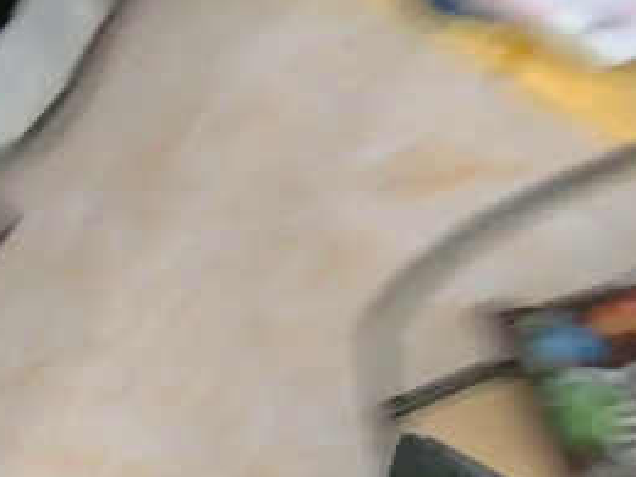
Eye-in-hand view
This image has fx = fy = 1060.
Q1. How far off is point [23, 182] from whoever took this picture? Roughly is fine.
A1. About 54 cm.

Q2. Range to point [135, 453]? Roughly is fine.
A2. The camera is 47 cm from point [135, 453].

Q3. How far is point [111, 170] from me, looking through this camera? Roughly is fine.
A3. Somewhere near 54 cm.

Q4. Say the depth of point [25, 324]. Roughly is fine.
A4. I'd estimate 50 cm.

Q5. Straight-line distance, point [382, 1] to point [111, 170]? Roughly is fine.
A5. It comes to 16 cm.

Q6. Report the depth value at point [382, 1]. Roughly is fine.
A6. Close to 56 cm.

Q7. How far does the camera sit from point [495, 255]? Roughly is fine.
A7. That's 49 cm.

